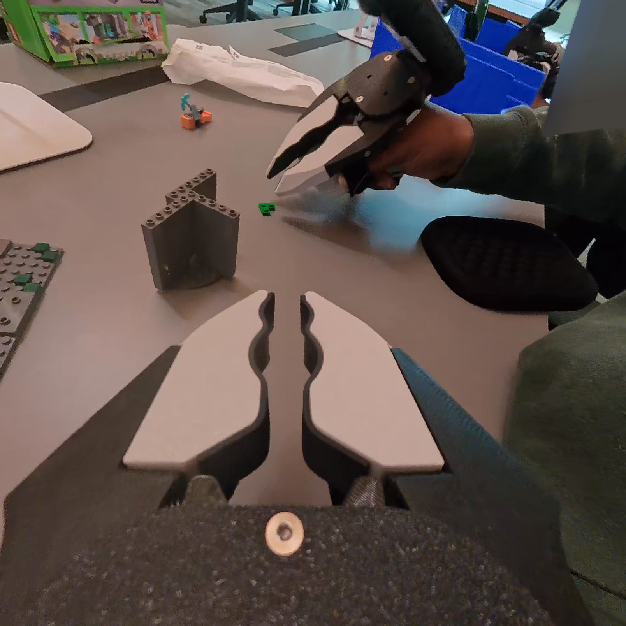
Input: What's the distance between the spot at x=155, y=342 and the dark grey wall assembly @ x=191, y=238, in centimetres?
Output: 8.1
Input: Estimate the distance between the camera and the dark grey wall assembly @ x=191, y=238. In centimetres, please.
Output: 23.0
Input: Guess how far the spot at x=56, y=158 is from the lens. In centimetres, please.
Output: 29.0
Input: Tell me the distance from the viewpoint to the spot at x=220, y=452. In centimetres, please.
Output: 6.3
